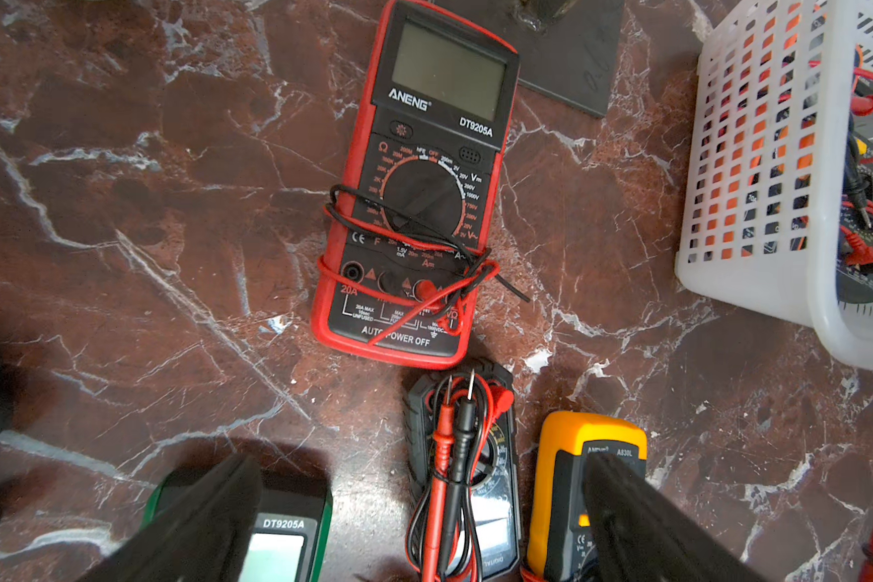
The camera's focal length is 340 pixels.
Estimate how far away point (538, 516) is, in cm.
21.3
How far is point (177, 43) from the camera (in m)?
0.184
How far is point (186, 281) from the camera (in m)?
0.184
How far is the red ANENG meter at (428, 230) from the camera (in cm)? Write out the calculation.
Physical span ≈ 18.5 cm
Edges: (411, 365), (456, 15)
Span in pixels = √((456 - 411)² + (365 - 15)²) = 353 px
Distance = focal length · physical span / span in pixels = 340 · 18.5 / 353 = 17.8 cm
